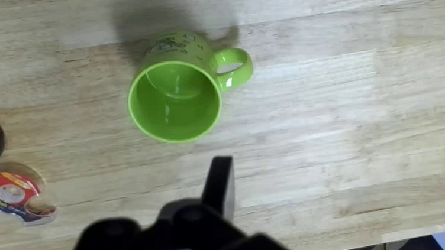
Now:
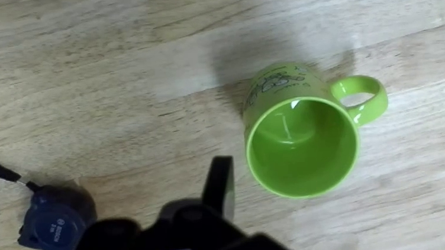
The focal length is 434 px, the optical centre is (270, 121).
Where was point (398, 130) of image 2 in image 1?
[273, 97]
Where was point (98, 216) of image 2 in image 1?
[6, 143]
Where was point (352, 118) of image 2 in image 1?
[220, 83]
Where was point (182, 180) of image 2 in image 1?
[84, 119]
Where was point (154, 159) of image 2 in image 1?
[59, 99]
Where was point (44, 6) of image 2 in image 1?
out of view
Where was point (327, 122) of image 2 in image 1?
[209, 84]
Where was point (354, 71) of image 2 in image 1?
[238, 43]
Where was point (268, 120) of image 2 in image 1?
[160, 77]
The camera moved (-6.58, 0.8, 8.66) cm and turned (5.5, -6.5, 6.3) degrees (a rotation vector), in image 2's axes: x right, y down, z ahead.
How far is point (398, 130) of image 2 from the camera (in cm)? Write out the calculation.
Match in image 1: (273, 97)
Lens distortion: small
Without the rotation = (273, 97) rotated by (-5.5, 6.5, -6.3) degrees = (322, 136)
Parallax in x = 322 - 398 = -76 px
Pixels from centre = 322 - 270 = 52 px
Depth = (focal length * move right - pixels from centre * move ahead) / parallax = (434 * (-6.58) - 52 * 8.66) / (-76) = (-2855.72 - 450.32) / (-76) = -3306.04 / (-76) = 43.5 cm
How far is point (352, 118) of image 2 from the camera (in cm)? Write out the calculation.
Match in image 1: (220, 83)
Lens distortion: small
Without the rotation = (220, 83) rotated by (-5.5, 6.5, -6.3) degrees = (268, 128)
Parallax in x = 268 - 352 = -84 px
Pixels from centre = 268 - 270 = -2 px
Depth = (focal length * move right - pixels from centre * move ahead) / parallax = (434 * (-6.58) - (-2) * 8.66) / (-84) = (-2855.72 - (-17.32)) / (-84) = -2838.4 / (-84) = 33.8 cm
